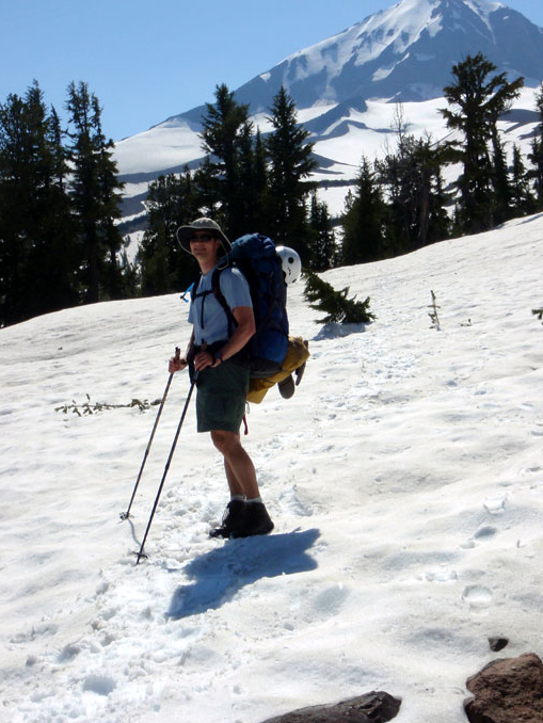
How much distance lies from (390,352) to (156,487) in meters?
4.49

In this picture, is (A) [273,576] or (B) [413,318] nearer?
(A) [273,576]

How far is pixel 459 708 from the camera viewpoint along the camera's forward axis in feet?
7.64

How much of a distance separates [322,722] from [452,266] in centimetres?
1559

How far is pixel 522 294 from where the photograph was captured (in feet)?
35.1

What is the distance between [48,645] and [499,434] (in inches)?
137

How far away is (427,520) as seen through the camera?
3.91 metres

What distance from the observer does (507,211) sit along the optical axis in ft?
163

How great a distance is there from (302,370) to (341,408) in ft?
8.36

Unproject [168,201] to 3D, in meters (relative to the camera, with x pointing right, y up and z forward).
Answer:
(-7.33, 11.38, 45.89)

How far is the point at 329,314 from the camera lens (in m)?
12.1

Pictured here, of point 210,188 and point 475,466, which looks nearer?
point 475,466

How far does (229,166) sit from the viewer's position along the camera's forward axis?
3774 centimetres

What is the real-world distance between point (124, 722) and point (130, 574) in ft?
5.09

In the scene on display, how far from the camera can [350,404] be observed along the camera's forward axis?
709 centimetres

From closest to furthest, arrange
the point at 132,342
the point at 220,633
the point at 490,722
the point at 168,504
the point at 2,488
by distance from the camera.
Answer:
the point at 490,722, the point at 220,633, the point at 168,504, the point at 2,488, the point at 132,342

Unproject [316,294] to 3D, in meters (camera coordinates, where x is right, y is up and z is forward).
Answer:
(0.82, 1.22, 11.81)

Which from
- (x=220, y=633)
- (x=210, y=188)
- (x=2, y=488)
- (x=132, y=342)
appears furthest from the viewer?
(x=210, y=188)

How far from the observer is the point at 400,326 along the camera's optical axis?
10.9 meters

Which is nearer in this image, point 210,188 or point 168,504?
point 168,504

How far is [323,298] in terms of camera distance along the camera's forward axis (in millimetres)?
11759

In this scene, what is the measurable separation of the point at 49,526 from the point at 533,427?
392 cm

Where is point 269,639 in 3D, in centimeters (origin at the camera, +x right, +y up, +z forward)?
(-1, -130, 306)
